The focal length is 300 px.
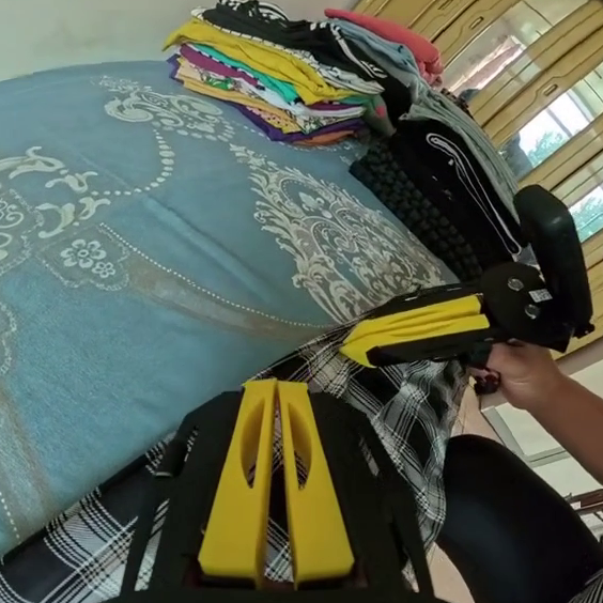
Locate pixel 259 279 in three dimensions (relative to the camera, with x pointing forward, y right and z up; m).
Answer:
(0.371, -0.050, 0.027)

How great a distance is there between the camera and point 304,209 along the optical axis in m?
0.541

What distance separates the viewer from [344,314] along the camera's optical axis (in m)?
0.418

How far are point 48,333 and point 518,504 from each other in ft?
1.908

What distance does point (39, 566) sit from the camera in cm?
9.2

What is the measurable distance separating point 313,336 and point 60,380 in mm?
269

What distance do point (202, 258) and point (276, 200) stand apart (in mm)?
214

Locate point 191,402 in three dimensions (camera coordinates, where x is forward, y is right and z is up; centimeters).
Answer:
(23.7, -9.4, -8.3)

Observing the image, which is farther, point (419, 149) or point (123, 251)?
point (419, 149)

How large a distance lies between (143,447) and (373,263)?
0.470 m

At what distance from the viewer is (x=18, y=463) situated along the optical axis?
13.4 centimetres

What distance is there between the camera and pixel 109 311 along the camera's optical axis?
24.8cm

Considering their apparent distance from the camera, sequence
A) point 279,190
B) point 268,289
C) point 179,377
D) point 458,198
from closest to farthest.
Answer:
point 179,377 < point 268,289 < point 279,190 < point 458,198

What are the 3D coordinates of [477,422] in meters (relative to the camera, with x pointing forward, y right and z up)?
(1.831, 1.272, -0.769)

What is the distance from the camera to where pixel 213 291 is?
0.324 meters

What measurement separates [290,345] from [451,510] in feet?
1.035

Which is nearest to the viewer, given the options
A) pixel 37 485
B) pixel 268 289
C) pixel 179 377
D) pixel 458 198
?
pixel 37 485

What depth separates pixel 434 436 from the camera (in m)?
0.340

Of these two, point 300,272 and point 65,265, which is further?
point 300,272

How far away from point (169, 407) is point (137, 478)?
0.067 meters

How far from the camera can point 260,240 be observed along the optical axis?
1.379 feet

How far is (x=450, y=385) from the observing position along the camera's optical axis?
441 mm

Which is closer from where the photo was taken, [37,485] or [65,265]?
[37,485]
